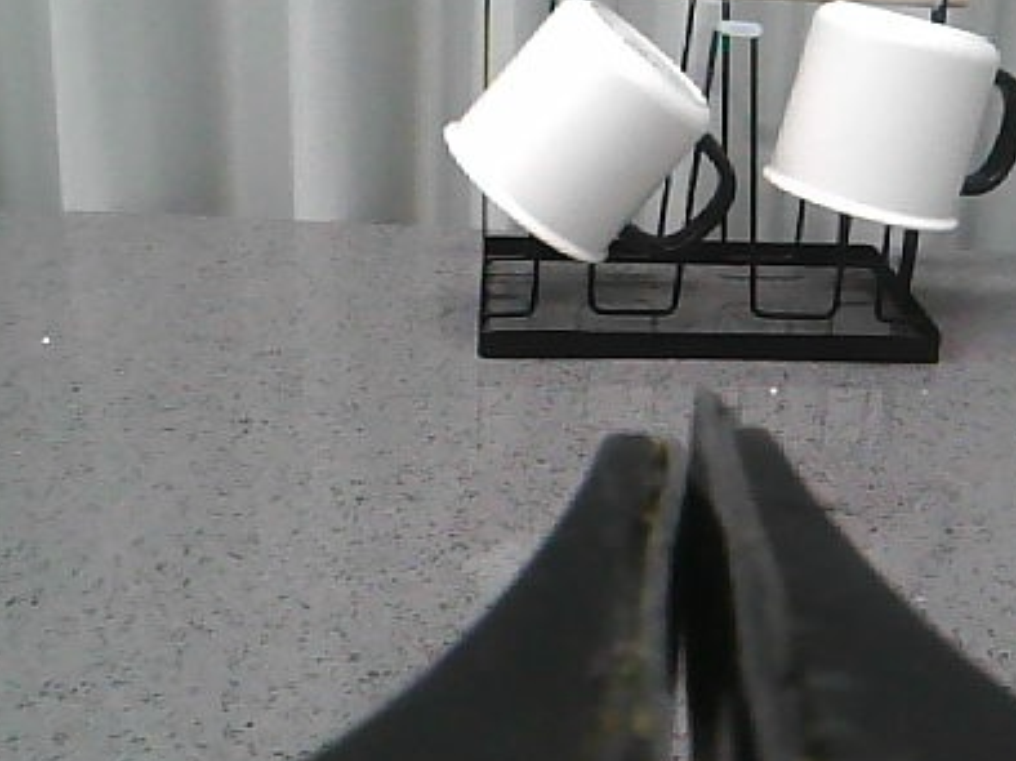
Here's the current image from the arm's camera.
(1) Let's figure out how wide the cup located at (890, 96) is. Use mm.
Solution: approximately 88 mm
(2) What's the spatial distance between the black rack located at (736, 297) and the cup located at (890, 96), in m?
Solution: approximately 0.174 m
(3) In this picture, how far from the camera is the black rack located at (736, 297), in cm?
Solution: approximately 68.0 cm
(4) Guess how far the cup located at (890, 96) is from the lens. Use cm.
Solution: approximately 54.8 cm
